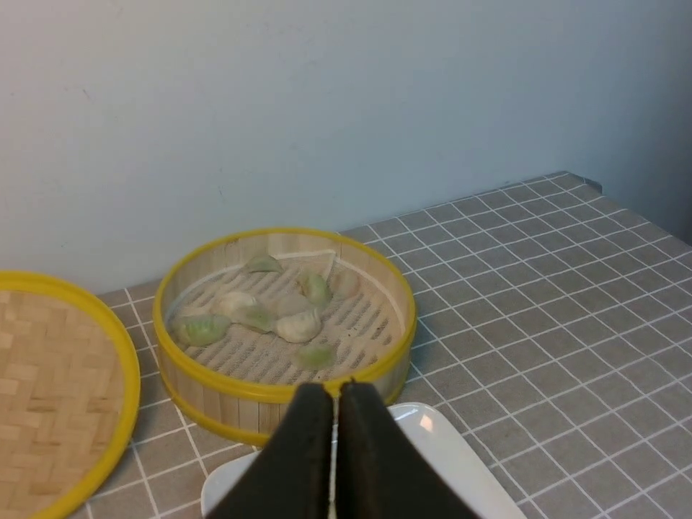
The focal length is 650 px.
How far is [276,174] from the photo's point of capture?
78.2cm

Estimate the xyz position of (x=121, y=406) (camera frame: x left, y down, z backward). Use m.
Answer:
(0.198, 0.130, -0.568)

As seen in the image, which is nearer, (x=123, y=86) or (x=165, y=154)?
(x=123, y=86)

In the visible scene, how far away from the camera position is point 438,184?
93.5 centimetres

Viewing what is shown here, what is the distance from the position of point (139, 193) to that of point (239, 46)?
0.623ft

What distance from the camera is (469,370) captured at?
678 mm

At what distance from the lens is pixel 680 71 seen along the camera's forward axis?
1.078 meters

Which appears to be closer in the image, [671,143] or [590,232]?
[590,232]

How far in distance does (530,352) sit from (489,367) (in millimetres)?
55

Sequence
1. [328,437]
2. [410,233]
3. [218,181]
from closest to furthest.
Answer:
[328,437]
[218,181]
[410,233]

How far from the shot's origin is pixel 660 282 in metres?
0.831

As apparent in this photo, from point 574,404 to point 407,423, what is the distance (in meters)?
0.178

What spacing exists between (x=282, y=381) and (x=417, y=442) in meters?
0.134

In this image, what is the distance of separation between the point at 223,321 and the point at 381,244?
282 millimetres

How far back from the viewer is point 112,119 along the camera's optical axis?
2.108 feet

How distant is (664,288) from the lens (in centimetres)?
82.3

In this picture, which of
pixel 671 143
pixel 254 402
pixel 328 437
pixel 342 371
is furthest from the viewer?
pixel 671 143

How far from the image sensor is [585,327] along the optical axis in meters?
0.749

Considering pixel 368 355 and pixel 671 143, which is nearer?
pixel 368 355

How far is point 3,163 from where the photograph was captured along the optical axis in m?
0.612

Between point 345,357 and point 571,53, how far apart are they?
1.888 feet

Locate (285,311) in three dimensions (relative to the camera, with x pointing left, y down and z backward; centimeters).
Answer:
(6.3, 5.3, -66.6)

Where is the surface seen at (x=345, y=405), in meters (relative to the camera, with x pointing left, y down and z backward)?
(0.000, 0.024, -0.105)
